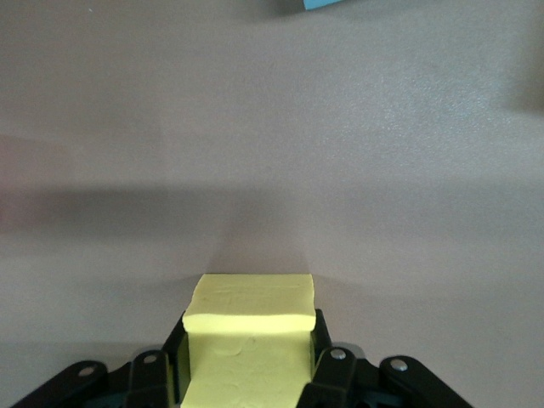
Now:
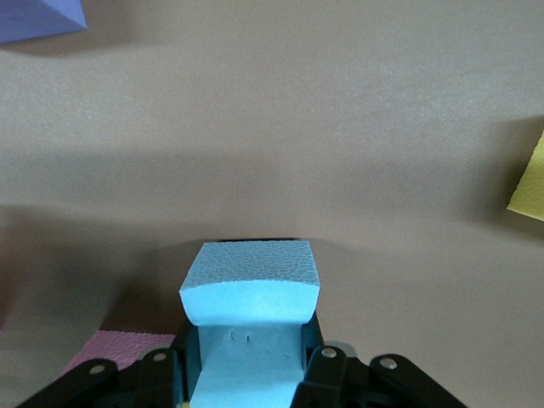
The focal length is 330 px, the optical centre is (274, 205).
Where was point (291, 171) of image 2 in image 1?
[309, 57]
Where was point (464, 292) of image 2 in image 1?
[519, 197]
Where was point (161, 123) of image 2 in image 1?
[166, 12]
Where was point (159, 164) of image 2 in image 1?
[164, 57]
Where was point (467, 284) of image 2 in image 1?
[521, 186]
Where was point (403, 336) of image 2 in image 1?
[448, 253]
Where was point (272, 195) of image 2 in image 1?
[289, 87]
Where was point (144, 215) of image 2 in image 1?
[149, 117]
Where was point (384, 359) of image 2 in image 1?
on the gripper
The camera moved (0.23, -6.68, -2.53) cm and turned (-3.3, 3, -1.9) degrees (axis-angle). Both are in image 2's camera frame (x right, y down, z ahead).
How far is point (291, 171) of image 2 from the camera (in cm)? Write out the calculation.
In image 1: (309, 57)
Lens distortion: small
Corrected for the turn = (309, 57) rotated by (3.3, -3, 1.9) degrees = (298, 35)
Parallax in y = 35 - 171 = -136 px
Pixels from centre = 35 - 205 = -170 px
Depth = (focal length * move down - pixels from centre * move ahead) / parallax = (330 * (-6.68) - (-170) * (-2.53)) / (-136) = (-2204.4 - 430.1) / (-136) = -2634.5 / (-136) = 19.4 cm
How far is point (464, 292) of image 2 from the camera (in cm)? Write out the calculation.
In image 1: (519, 197)
Lens distortion: small
Corrected for the turn = (519, 197) rotated by (3.3, -3, 1.9) degrees = (494, 186)
Parallax in y = 186 - 292 = -106 px
Pixels from centre = 186 - 205 = -19 px
Depth = (focal length * move down - pixels from centre * move ahead) / parallax = (330 * (-6.68) - (-19) * (-2.53)) / (-106) = (-2204.4 - 48.07) / (-106) = -2252.47 / (-106) = 21.2 cm
